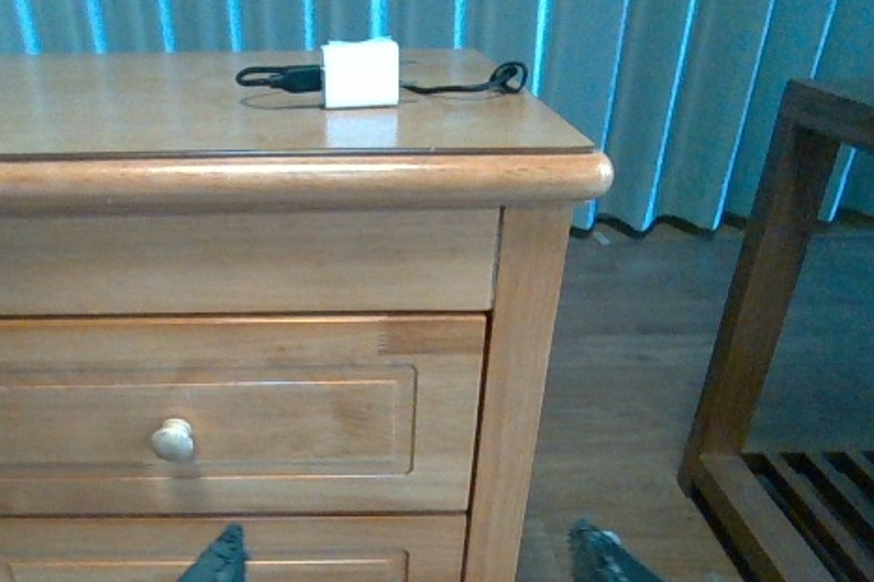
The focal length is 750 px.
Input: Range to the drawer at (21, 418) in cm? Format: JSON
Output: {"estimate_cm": 46}
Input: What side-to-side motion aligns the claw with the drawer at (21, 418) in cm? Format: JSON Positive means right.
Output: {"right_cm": -20}
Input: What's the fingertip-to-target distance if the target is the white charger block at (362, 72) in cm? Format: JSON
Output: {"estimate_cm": 41}
